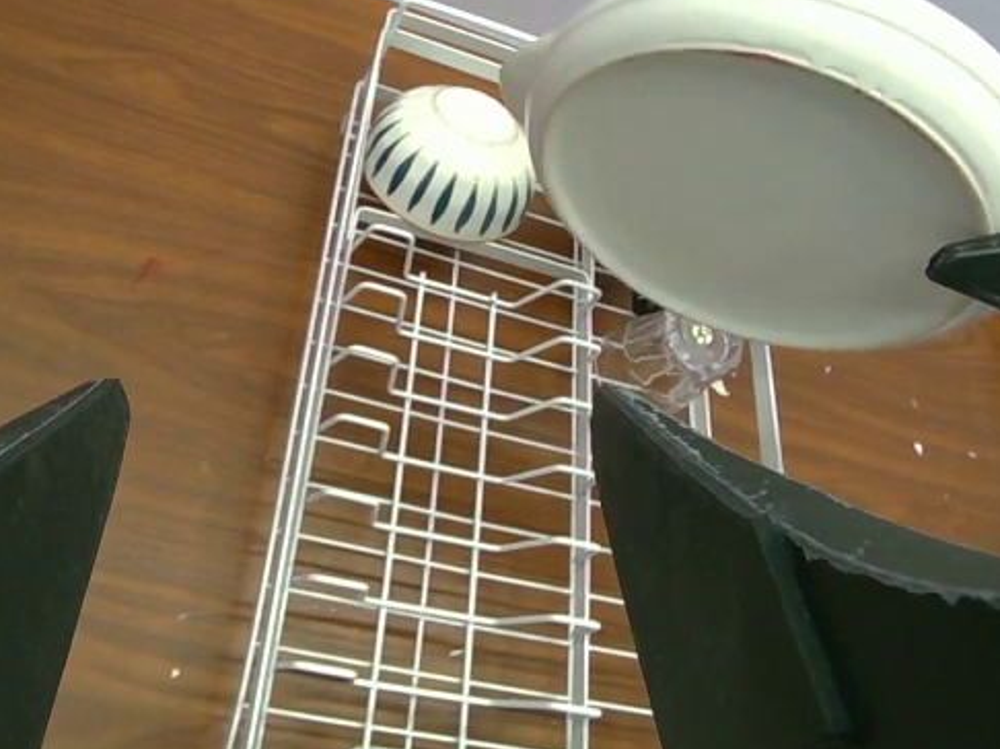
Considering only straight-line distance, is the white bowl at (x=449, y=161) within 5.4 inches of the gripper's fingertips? No
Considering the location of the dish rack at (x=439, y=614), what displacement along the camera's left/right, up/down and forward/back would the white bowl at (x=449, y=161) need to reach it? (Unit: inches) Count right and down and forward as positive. (-0.3, +9.8, -1.0)
